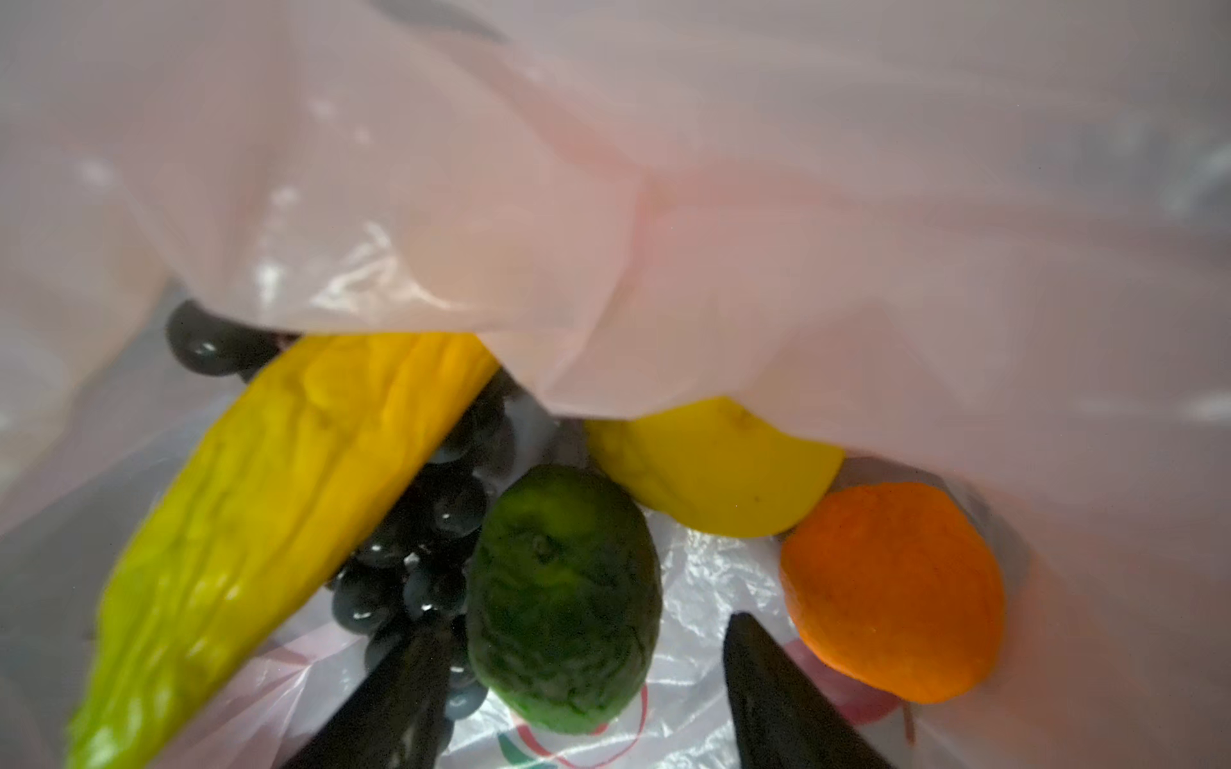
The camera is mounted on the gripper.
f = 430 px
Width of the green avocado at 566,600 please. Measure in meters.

0.049

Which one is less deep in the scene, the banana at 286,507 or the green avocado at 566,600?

banana

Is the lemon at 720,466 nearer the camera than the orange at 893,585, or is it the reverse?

lemon

